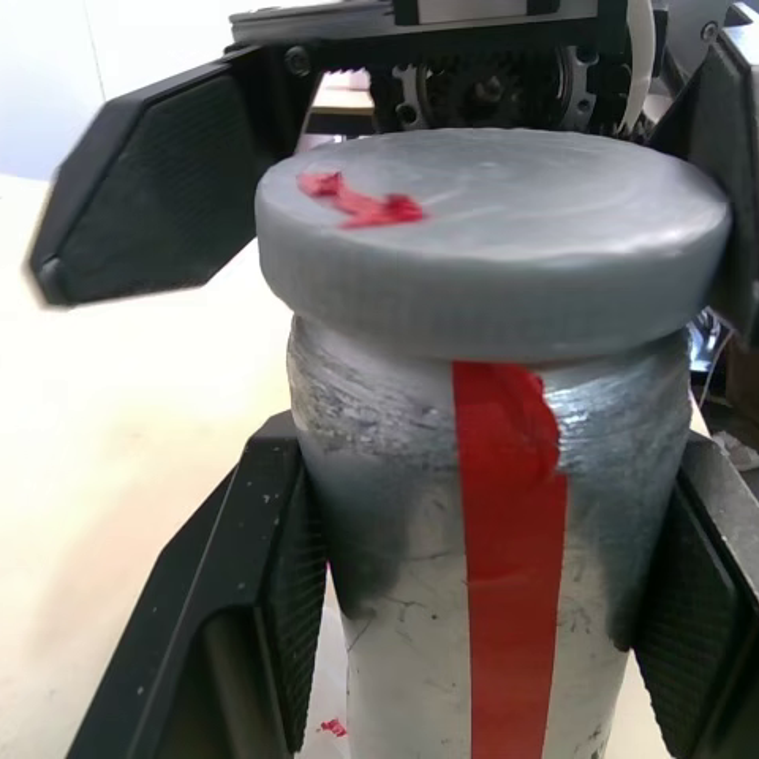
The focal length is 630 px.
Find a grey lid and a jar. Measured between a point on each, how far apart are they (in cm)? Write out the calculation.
Grey lid: at (494, 222), depth: about 5.8 cm
Jar: at (392, 601), depth: about 7.1 cm
Gap in the image plane: about 4.1 cm
Depth gap = 7.1 - 5.8 = 1.3 cm
Straight-line distance = sqrt(gap in the image plane^2 + depth gap^2) = sqrt(4.1^2 + 1.3^2) = 4.3 cm
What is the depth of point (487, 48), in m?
0.102
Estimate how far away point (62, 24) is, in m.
0.770
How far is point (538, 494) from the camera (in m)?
0.060
